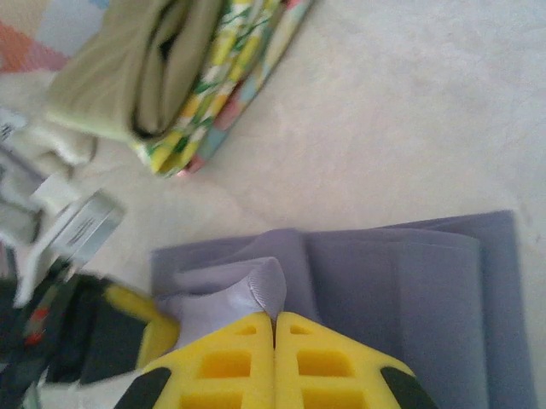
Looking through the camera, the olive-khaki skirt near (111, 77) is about 29.9 centimeters away.
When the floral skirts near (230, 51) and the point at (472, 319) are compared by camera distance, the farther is the floral skirts near (230, 51).
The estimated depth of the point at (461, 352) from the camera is 15.0 centimeters.
